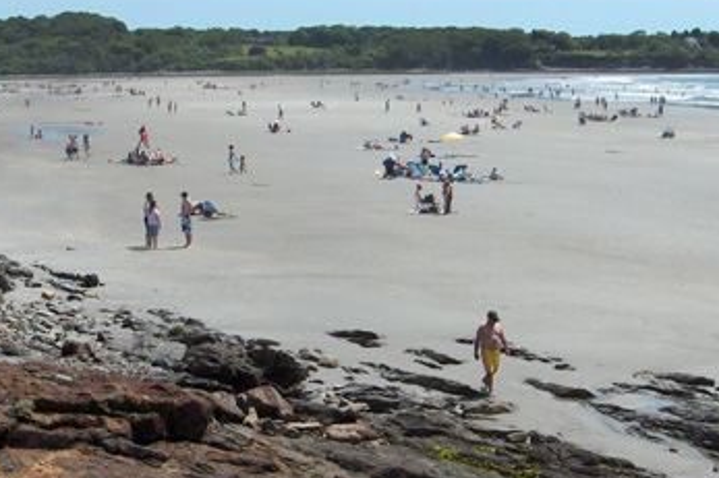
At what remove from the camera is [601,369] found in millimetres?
16456

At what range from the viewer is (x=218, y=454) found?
10.7 m

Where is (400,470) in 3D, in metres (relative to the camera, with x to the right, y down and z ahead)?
(0.43, 2.40, 11.15)

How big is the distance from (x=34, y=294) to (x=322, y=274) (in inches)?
240

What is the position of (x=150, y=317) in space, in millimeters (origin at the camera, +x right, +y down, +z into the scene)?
(-3542, 1334, 18242)

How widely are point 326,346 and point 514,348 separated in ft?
9.90

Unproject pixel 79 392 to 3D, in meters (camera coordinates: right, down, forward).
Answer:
(-2.82, 1.55, 10.81)

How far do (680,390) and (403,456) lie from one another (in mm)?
5350

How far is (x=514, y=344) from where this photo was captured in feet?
58.1

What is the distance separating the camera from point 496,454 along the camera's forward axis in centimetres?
1274

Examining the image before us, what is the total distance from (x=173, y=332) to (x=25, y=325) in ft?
7.46

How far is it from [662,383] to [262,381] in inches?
233

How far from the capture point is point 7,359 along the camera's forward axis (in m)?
13.2

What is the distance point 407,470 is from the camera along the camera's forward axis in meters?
11.2

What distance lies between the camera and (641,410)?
48.3 ft

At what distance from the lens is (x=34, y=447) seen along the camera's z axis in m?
9.75

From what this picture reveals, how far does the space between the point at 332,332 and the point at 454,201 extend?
53.9 ft

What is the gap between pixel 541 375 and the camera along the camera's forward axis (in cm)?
1614
